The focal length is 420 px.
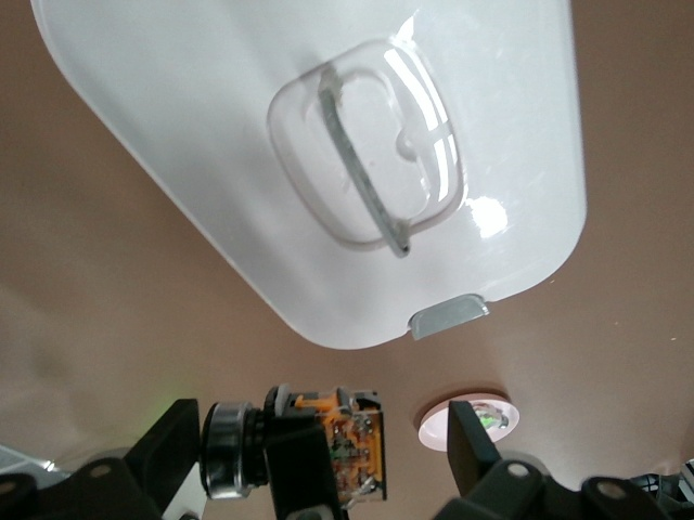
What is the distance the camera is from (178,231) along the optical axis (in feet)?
1.451

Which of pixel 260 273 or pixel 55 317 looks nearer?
pixel 260 273

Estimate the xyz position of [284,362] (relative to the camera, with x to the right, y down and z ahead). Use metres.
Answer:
(-0.096, 0.142, 0.610)

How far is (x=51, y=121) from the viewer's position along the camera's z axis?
0.359 m

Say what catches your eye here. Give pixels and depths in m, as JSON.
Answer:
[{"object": "switch", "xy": [352, 440], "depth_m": 0.165}]

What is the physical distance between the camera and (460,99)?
224mm

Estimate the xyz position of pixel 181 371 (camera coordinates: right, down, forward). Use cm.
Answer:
(-24.3, 15.3, 60.1)

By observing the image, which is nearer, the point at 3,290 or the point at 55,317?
the point at 3,290

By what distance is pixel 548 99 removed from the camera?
8.90 inches

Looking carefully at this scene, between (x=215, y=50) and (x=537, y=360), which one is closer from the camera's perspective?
(x=215, y=50)

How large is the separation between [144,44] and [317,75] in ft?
0.267

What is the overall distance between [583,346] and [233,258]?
23.06 inches

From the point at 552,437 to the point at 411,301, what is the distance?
0.720m

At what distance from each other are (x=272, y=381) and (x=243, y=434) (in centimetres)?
50.6

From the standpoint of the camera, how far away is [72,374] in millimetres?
585

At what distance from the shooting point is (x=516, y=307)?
56.7 centimetres

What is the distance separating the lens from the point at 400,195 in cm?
26.3

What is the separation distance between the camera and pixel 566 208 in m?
0.275
